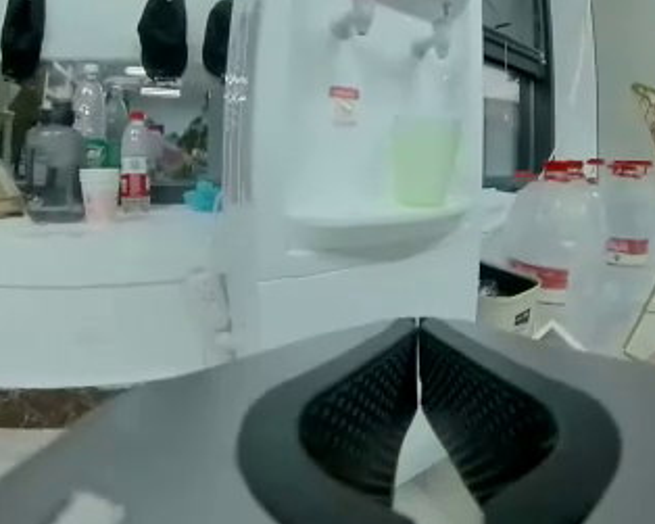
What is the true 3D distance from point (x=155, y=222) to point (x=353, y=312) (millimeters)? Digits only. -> 473
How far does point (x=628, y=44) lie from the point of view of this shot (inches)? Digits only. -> 29.8
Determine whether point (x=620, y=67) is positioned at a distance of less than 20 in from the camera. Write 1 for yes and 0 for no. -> 0
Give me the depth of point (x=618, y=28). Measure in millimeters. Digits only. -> 767
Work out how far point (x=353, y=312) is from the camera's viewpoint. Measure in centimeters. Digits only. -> 33.7
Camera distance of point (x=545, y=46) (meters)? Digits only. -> 1.127
